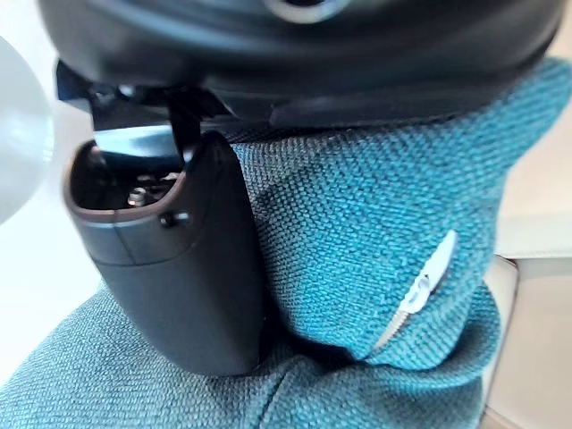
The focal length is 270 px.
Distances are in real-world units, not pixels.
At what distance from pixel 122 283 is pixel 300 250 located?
1.61 inches

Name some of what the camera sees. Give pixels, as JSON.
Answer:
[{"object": "silver zip", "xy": [427, 279]}]

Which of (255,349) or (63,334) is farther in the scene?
(63,334)

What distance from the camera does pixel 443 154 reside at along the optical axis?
2.19 inches

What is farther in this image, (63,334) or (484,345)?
(63,334)

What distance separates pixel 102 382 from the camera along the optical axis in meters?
0.080

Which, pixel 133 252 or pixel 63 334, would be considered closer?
pixel 133 252

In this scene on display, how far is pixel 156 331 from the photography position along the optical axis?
6.5 centimetres

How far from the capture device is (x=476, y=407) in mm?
71

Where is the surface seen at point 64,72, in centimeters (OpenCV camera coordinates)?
(-4.7, -3.0, 5.5)

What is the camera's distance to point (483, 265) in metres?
0.062

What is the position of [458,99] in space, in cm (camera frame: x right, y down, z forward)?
(3.2, -2.3, 5.1)

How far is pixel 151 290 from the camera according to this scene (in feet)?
0.198

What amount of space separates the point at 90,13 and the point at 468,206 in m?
0.077

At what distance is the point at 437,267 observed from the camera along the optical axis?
6.1 cm

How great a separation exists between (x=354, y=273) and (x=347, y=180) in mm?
21

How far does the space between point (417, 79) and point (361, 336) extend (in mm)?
55

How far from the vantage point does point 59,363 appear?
9.0 cm
